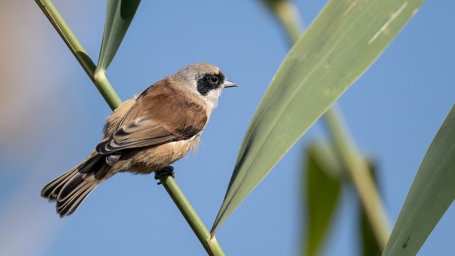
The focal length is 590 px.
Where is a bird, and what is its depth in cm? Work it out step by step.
Location: (145, 133)
Edge pixels: (50, 201), (223, 74)
Span in pixels = sqrt((223 - 50)^2 + (201 - 74)^2) = 215 px
True span ≈ 9.8 cm
Distance from the camera = focal length * true span / span in pixels = 590 * 9.8 / 215 = 26.9 cm
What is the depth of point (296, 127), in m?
0.169
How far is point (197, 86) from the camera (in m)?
0.310
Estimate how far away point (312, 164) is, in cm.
22.7
